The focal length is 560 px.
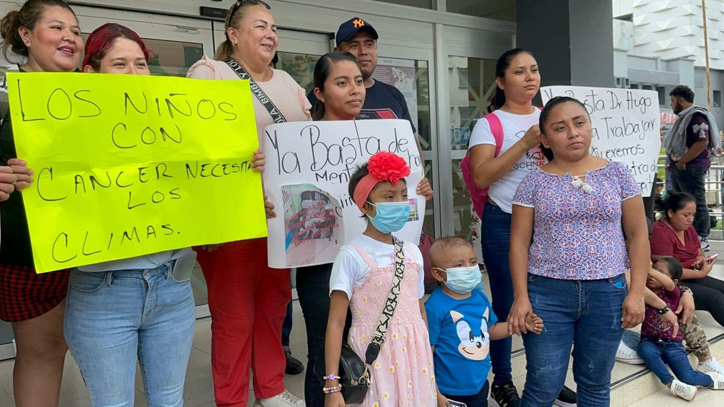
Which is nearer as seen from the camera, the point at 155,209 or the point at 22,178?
the point at 22,178

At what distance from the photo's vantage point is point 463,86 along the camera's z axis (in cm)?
623

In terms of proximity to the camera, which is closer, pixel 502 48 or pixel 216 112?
pixel 216 112

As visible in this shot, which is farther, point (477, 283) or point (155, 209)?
point (477, 283)

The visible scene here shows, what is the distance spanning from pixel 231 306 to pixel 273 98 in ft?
3.07

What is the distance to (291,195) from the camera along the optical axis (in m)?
2.29

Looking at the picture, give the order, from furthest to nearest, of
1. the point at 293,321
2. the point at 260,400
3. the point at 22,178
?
the point at 293,321 > the point at 260,400 > the point at 22,178

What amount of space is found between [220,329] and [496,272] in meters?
1.35

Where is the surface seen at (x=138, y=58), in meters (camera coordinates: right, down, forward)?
(-0.75, -0.49, 1.91)

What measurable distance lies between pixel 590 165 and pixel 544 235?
0.34 metres

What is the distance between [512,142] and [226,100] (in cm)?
137

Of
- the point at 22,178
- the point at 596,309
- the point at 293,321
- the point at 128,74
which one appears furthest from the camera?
the point at 293,321

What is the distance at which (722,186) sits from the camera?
25.7 ft

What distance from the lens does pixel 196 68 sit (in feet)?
7.79

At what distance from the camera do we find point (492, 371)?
3150 millimetres

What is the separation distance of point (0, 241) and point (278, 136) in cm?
103

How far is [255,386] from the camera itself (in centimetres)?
272

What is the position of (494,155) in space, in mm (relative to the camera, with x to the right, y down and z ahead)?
(634, -231, 2709)

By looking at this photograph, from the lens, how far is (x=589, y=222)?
2.25 meters

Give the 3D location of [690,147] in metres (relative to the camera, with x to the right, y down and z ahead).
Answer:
(4.02, -0.69, 6.93)

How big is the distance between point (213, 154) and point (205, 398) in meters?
1.73

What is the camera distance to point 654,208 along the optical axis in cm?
450

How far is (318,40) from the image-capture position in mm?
5059
